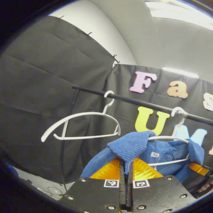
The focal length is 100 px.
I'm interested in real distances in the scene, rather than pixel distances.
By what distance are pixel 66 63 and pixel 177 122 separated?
4.261 ft

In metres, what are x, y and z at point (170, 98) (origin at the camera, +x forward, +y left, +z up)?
(0.818, -0.662, 0.103)

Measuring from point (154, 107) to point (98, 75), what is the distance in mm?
1048

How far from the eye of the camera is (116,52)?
243.4 cm

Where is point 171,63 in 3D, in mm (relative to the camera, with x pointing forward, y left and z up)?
(2437, -2194, 1784)

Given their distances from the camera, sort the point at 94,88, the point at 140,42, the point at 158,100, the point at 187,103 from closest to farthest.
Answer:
1. the point at 187,103
2. the point at 158,100
3. the point at 94,88
4. the point at 140,42

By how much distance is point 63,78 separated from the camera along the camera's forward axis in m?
0.830

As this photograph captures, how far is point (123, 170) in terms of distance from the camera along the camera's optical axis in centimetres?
8.4

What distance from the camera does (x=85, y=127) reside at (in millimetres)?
998

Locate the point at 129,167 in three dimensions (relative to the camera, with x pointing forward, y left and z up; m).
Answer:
(0.090, -0.023, -0.084)

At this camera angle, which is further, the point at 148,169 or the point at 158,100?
the point at 158,100

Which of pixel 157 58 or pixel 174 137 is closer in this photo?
pixel 174 137

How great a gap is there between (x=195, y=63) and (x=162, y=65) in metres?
1.403

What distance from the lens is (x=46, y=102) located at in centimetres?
71.9

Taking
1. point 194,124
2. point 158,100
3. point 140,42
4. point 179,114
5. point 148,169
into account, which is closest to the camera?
point 148,169

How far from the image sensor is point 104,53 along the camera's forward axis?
119.2 centimetres

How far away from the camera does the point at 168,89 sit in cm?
84.8

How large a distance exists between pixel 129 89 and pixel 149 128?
57.7 cm

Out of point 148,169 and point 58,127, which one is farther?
point 58,127

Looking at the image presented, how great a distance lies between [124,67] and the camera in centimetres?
122.3

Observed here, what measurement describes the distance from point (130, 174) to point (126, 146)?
0.177ft

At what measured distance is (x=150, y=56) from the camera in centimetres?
280.2

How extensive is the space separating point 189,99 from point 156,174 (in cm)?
96.9
